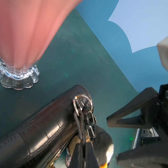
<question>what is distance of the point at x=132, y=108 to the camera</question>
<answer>About 0.130 metres</answer>
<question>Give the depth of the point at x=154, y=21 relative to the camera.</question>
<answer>About 0.370 metres</answer>
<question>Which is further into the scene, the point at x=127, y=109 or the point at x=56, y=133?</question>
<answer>The point at x=127, y=109</answer>
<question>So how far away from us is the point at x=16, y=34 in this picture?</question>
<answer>About 0.092 metres</answer>
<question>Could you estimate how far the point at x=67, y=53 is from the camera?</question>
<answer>About 0.320 metres</answer>
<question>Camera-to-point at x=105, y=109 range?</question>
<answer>About 0.317 metres</answer>
